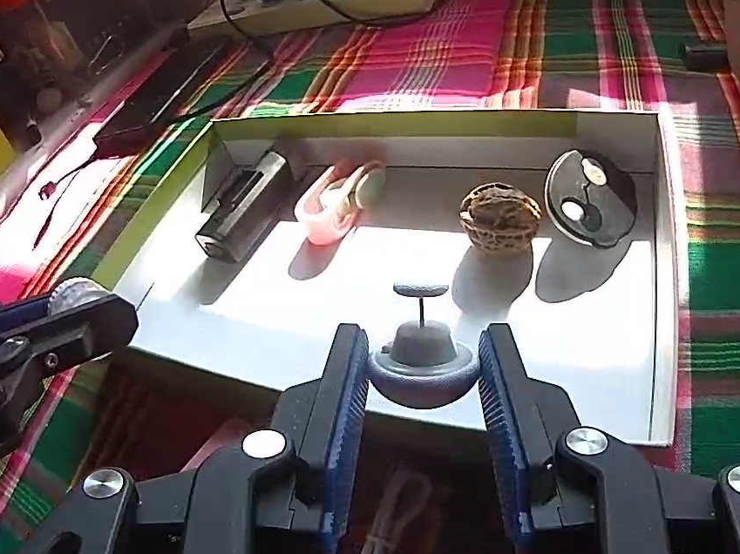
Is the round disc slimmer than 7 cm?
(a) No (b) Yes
b
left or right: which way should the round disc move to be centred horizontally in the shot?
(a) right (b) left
b
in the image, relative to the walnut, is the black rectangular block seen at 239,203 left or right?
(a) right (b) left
b
